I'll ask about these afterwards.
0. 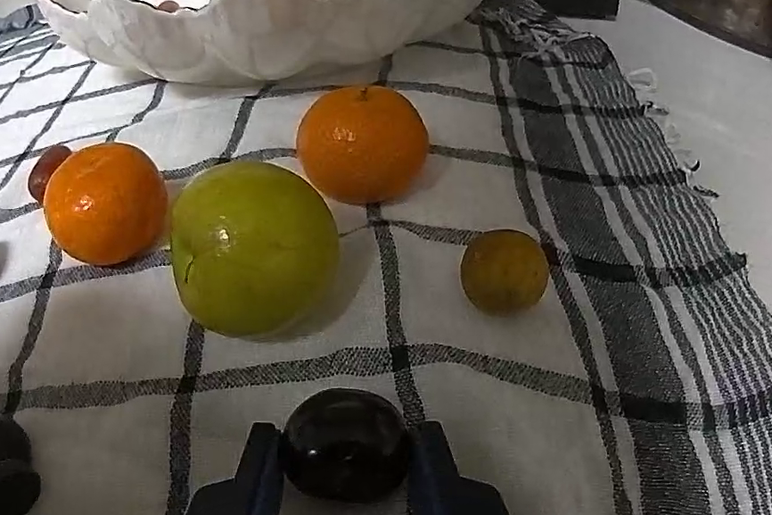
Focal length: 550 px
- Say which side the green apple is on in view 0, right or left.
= left
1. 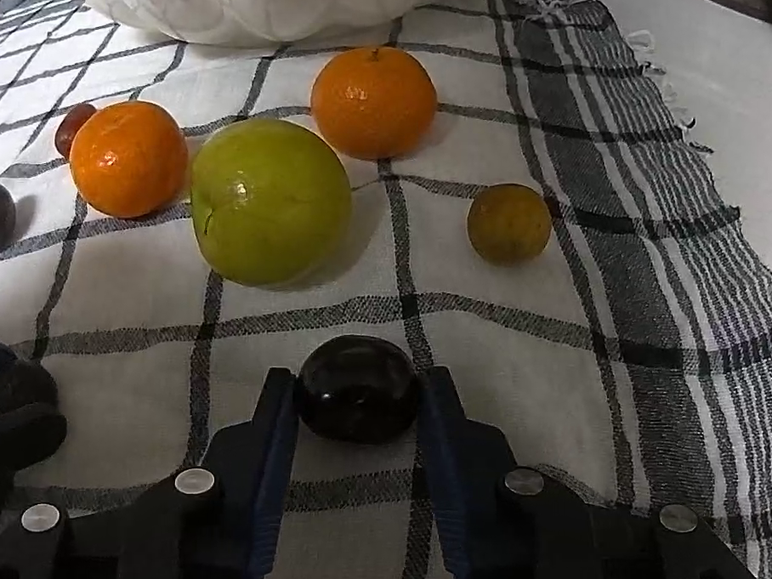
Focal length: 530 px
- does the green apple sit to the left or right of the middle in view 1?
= left
